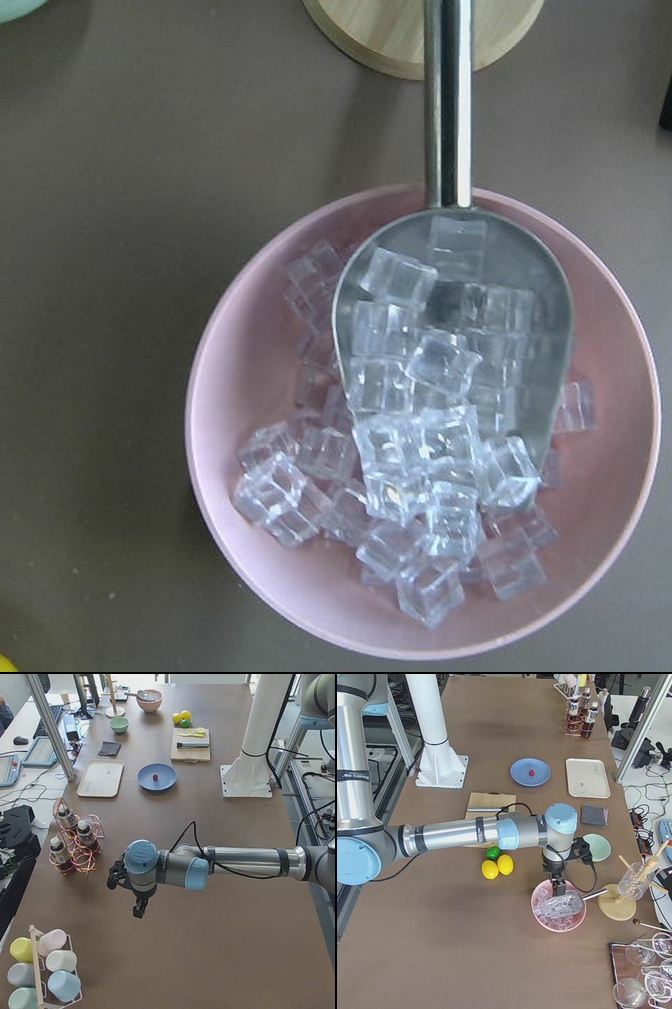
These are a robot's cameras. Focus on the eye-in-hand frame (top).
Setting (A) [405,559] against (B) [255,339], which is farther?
(B) [255,339]

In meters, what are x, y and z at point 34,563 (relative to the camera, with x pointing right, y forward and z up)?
(-0.161, 0.357, -0.122)

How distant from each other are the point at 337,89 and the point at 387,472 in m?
0.219

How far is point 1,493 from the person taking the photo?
35.8cm

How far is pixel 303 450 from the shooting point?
30.9cm

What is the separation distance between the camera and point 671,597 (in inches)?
14.33

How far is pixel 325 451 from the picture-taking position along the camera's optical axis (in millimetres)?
306

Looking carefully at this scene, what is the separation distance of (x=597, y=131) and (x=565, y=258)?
13.3 cm

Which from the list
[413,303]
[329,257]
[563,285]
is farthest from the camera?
[329,257]

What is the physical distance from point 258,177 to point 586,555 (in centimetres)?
25.5

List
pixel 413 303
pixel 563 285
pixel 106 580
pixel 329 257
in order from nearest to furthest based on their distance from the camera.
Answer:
pixel 563 285 < pixel 413 303 < pixel 329 257 < pixel 106 580

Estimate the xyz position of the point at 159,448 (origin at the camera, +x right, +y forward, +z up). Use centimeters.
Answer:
(-9.6, 36.0, -6.1)

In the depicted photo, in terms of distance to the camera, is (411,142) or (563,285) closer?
(563,285)

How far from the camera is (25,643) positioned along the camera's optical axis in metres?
0.356

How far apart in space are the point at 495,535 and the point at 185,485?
0.553ft

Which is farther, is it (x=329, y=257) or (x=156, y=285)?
(x=156, y=285)

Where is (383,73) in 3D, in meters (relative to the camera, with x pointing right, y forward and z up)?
(0.027, 0.368, 0.150)

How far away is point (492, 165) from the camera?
14.47 inches

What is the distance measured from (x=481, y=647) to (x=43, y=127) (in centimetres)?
34.1

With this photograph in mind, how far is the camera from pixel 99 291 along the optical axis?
361 millimetres

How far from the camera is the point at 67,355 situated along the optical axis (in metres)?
0.360

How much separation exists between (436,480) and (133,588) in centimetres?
18.8

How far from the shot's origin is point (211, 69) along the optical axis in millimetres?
366
